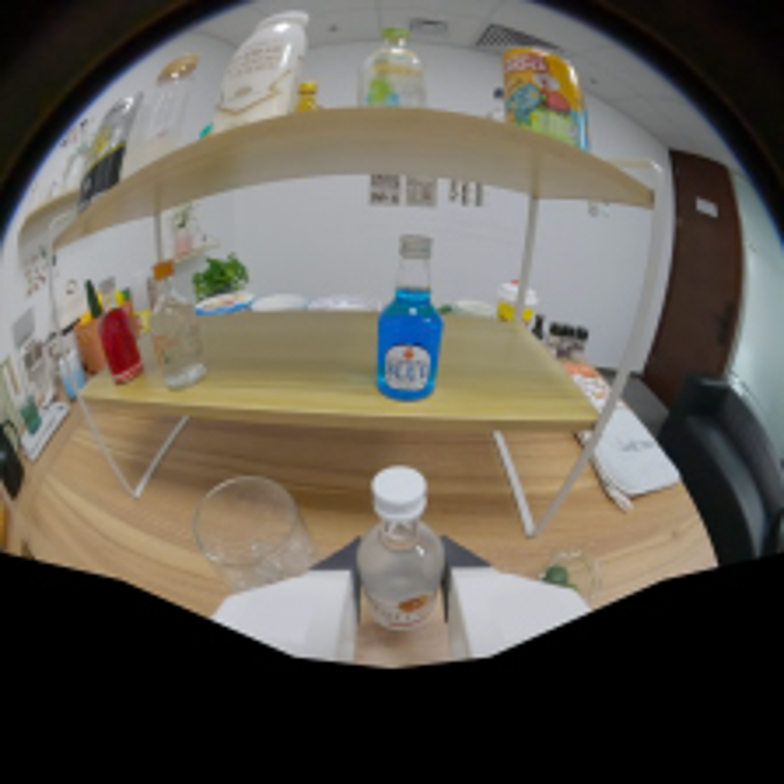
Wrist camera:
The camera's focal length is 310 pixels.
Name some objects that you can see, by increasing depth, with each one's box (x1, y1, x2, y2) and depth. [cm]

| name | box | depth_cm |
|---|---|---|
| clear glass bottle | [357, 466, 444, 630] | 9.6 |
| clear glass bottle | [150, 259, 206, 388] | 16.8 |
| blue liquid bottle | [378, 234, 444, 402] | 16.8 |
| clear drinking glass | [192, 476, 315, 592] | 18.7 |
| clear drinking glass | [539, 550, 602, 606] | 20.2 |
| green potted plant | [192, 252, 248, 301] | 118.2 |

